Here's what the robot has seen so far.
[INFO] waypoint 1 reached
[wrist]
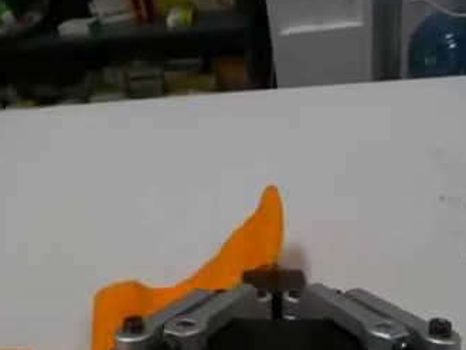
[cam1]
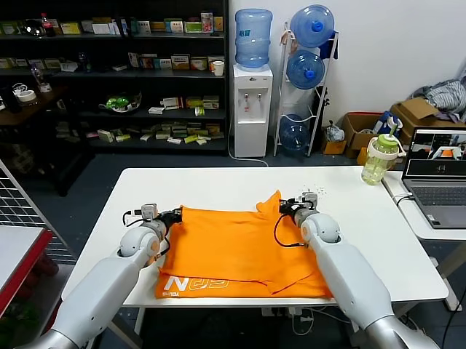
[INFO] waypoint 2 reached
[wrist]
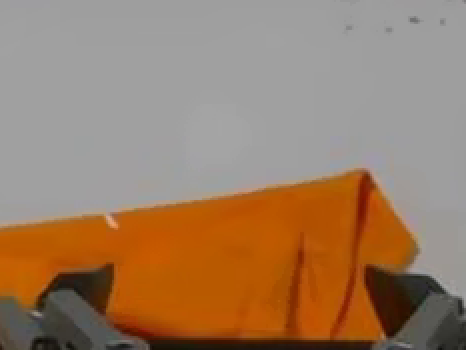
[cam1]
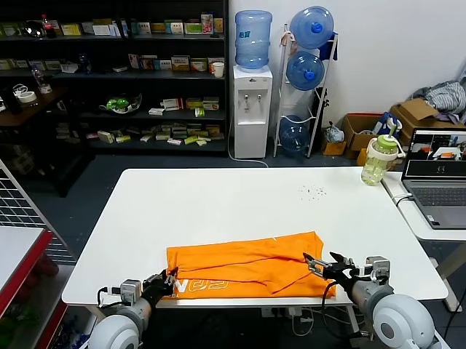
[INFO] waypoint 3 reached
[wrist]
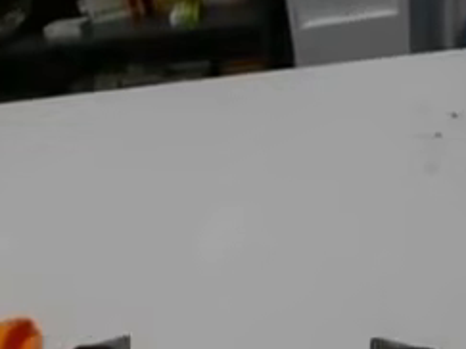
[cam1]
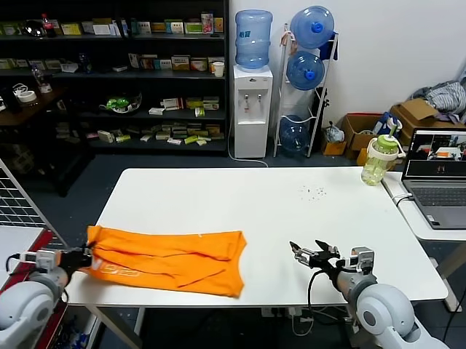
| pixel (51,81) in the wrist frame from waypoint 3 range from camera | 2241 millimetres |
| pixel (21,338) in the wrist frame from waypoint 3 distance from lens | 416 millimetres |
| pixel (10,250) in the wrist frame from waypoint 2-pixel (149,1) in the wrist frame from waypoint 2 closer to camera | pixel (10,250) in the wrist frame from waypoint 2 |
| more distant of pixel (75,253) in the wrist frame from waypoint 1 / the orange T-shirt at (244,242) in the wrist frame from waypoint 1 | pixel (75,253) in the wrist frame from waypoint 1 |
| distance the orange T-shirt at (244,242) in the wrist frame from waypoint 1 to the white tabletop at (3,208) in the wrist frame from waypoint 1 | 204 millimetres |
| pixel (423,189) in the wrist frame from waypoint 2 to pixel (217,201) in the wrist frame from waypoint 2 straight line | 118 millimetres |
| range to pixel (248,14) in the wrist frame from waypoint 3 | 1791 millimetres |
